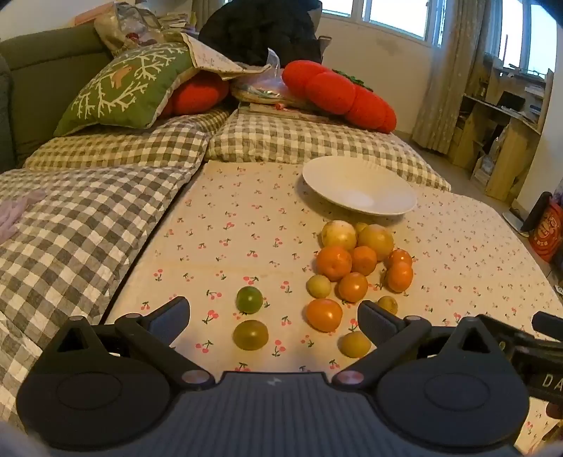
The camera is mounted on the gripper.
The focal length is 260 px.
What's the depth of the spot at (x=431, y=315) in this frame?
272 millimeters
What's the depth of the spot at (x=347, y=99) in this frame?
576 millimeters
What's the depth of the spot at (x=453, y=257) in this frame?
374 millimeters
